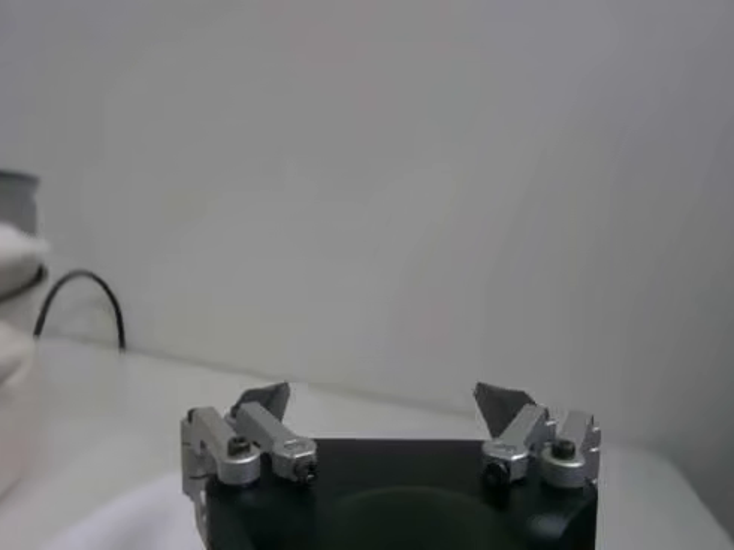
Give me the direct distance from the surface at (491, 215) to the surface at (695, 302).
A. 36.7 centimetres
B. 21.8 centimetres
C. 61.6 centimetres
B

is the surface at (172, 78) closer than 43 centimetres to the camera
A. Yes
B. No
B

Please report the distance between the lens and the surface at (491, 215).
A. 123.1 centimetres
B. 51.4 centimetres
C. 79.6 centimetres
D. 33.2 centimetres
B

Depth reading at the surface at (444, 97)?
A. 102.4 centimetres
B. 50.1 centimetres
B

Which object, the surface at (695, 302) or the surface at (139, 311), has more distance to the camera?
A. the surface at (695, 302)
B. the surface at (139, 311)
B

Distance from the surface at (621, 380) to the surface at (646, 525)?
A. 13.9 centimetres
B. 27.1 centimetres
A

